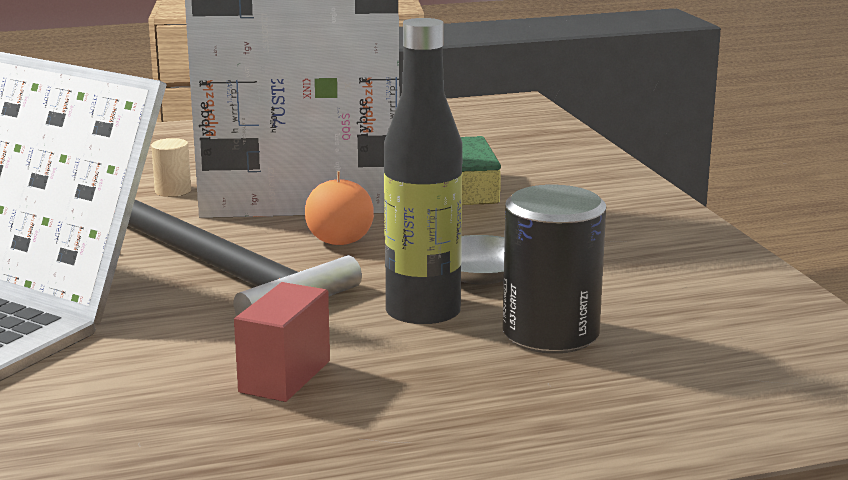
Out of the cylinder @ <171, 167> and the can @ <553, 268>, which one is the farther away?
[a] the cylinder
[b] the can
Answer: a
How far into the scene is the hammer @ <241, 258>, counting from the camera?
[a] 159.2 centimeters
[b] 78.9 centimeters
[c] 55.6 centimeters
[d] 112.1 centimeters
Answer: d
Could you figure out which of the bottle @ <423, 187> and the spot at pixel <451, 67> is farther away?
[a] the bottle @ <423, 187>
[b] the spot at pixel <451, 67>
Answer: b
